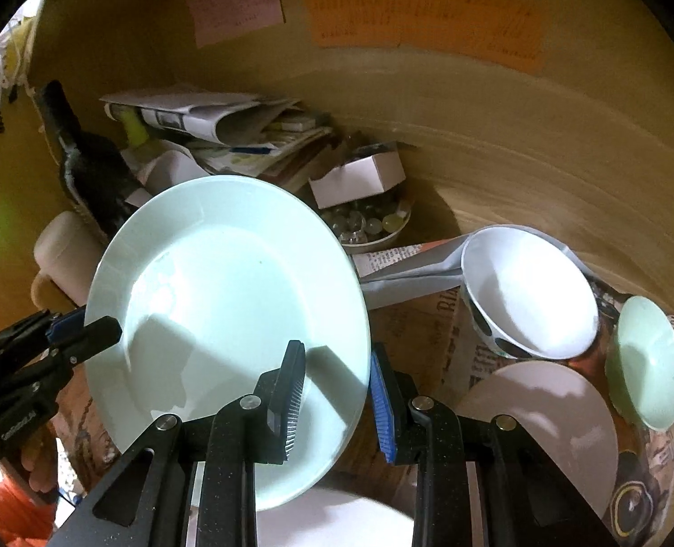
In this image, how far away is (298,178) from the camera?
246 millimetres

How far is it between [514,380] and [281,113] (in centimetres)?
32.4

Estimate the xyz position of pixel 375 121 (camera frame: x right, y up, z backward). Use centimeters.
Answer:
(4.0, 15.8, -25.5)

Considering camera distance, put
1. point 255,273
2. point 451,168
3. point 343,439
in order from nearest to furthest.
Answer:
1. point 343,439
2. point 255,273
3. point 451,168

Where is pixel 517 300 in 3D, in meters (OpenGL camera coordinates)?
(0.178, -0.026, -0.232)

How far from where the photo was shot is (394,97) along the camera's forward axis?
8.85 inches

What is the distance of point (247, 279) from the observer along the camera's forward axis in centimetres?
13.8

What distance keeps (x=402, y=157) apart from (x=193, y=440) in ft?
0.96

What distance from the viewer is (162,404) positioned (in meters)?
0.12

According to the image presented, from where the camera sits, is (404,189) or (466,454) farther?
(404,189)

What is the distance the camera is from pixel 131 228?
139mm

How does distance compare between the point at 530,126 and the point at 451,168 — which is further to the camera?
the point at 451,168

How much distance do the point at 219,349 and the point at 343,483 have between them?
5.05 inches

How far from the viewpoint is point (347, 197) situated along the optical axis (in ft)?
0.82

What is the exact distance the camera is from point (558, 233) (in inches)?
9.13

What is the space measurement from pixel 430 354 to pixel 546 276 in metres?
0.15

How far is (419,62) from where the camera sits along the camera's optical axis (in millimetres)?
186

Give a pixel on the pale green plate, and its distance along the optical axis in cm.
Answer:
(232, 309), 13.5 cm
